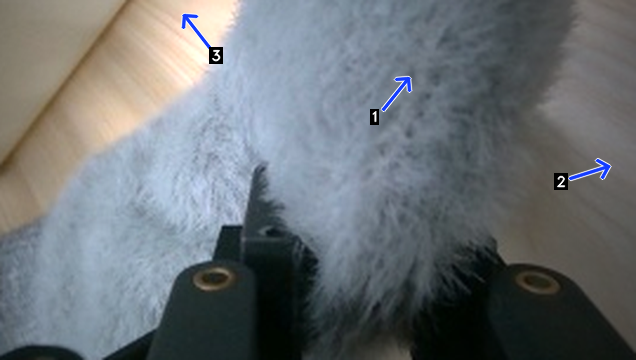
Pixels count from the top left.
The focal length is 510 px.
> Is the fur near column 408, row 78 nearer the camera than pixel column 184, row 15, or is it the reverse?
The fur near column 408, row 78
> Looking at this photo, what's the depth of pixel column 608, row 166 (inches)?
5.7 in
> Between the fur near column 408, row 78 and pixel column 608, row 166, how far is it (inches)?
3.9 in
